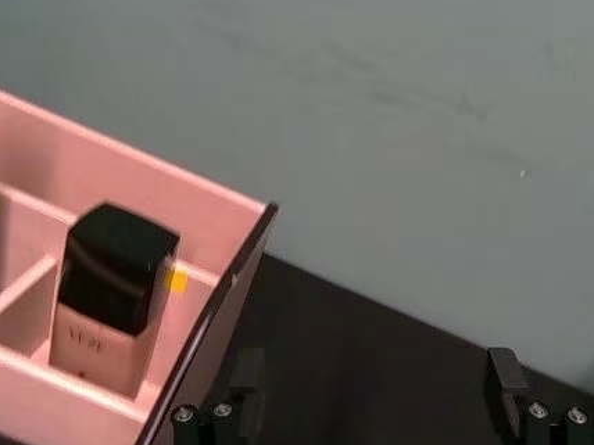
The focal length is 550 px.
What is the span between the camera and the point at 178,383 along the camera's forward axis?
0.691 ft

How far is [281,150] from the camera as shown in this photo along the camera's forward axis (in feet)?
1.467

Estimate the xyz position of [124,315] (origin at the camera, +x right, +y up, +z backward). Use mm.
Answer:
(-69, -37, -231)

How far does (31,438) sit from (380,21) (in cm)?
31.5

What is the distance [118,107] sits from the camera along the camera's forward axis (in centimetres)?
46.8

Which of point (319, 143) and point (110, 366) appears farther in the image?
point (319, 143)

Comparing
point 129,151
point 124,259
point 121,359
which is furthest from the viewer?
point 129,151

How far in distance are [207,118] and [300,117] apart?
79mm

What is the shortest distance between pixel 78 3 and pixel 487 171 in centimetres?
34.3

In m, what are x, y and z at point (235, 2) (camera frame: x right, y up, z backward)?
(-0.045, 0.162, -0.397)

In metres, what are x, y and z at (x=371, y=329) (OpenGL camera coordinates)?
(0.060, -0.085, -0.437)

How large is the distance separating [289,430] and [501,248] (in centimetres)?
22.3

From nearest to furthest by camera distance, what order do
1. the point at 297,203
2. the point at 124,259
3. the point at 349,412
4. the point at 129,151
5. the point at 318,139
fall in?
the point at 124,259 < the point at 129,151 < the point at 349,412 < the point at 318,139 < the point at 297,203

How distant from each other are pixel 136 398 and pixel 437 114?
273mm

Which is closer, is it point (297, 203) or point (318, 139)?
point (318, 139)

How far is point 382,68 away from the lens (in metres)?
0.391

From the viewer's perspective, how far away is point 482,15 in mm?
353

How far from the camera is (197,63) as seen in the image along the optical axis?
43.0 centimetres

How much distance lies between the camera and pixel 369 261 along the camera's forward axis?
1.569 feet

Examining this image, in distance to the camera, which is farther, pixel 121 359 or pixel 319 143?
pixel 319 143

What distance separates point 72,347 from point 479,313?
1.132 feet

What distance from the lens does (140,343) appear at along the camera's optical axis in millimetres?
244

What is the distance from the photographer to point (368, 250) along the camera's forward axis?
47.3 centimetres
